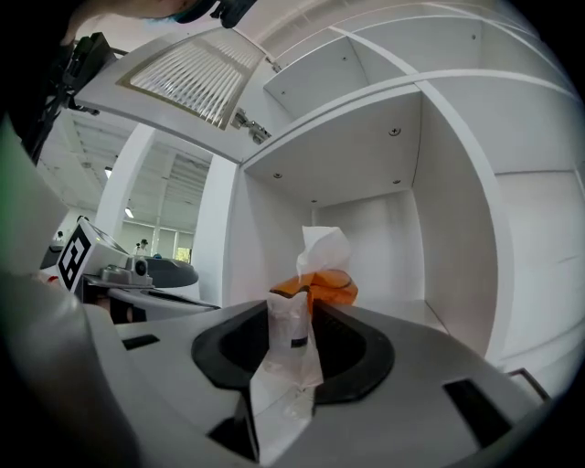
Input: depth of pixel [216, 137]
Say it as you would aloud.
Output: eighteen centimetres
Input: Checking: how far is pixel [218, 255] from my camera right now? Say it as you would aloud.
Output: eighty-three centimetres
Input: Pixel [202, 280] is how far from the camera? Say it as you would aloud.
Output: ninety-six centimetres
